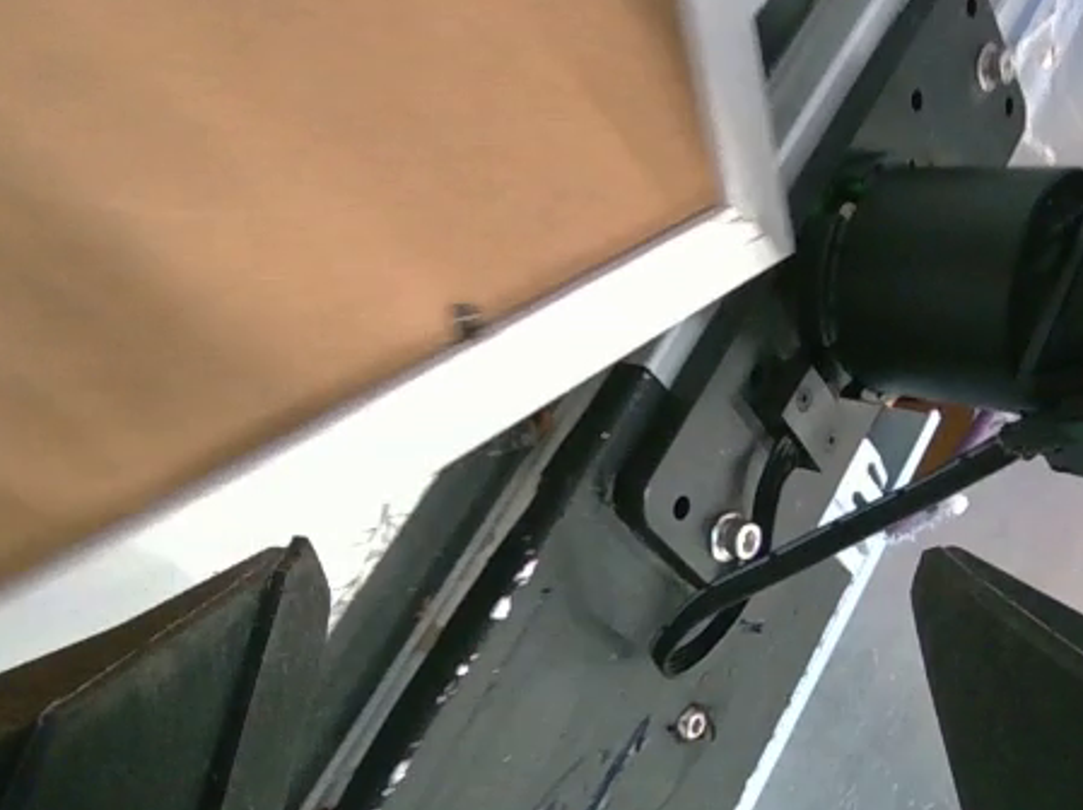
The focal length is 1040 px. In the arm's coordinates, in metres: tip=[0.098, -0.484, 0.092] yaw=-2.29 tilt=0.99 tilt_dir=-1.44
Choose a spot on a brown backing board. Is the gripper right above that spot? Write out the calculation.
Brown backing board: at (97, 126)
Going straight down, the gripper lands at: (343, 471)
Offset right in the image ≈ -0.041 m
Offset up in the image ≈ 0.062 m
Image right, in the arm's axes = (cos(yaw), sin(yaw)) = (cos(-2.29), sin(-2.29)) = (-0.659, -0.752)
Image up, in the arm's axes = (-sin(yaw), cos(yaw)) = (0.752, -0.659)
Move = offset right · image right + offset up · image up = -0.041 · (-0.659, -0.752) + 0.062 · (0.752, -0.659) = (0.074, -0.010) m
Target = tip + move = (0.098, -0.484) + (0.074, -0.010) = (0.172, -0.494) m
Distance to move = √(0.074² + (-0.010)²) = 0.075 m
Lined up (within 0.02 m)? 0.075 ≥ 0.02, so no
